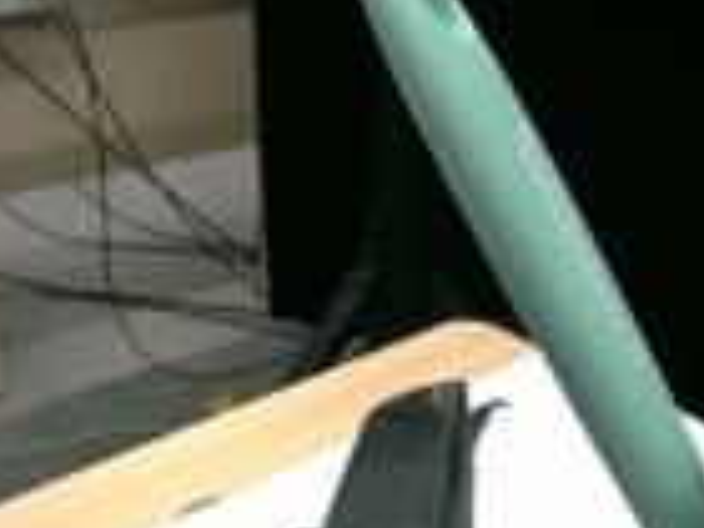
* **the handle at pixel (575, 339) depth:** 0.4 feet
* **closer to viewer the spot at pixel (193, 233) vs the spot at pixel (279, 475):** the spot at pixel (279, 475)
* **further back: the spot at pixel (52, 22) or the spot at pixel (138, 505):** the spot at pixel (52, 22)
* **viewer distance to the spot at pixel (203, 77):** 6.2 feet
